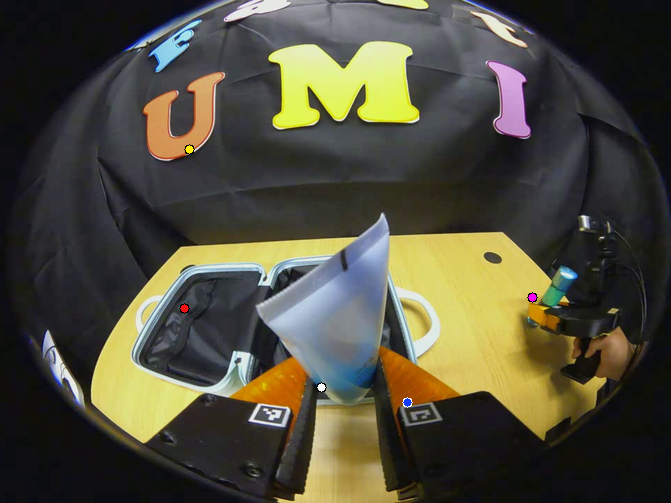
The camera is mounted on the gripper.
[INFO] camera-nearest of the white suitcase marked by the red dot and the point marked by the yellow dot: white suitcase marked by the red dot
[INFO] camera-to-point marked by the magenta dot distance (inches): 14
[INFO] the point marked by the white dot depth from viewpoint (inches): 4
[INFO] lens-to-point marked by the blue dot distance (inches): 3
